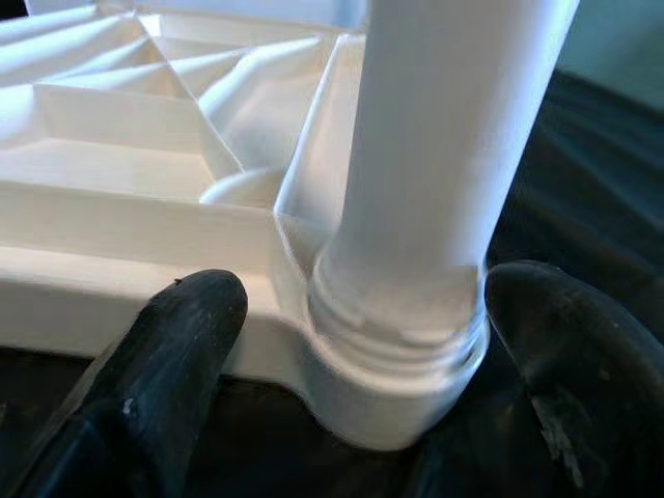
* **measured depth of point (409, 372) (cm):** 10
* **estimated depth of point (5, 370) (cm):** 12
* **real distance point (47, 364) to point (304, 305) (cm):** 8
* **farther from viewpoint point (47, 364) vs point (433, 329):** point (47, 364)
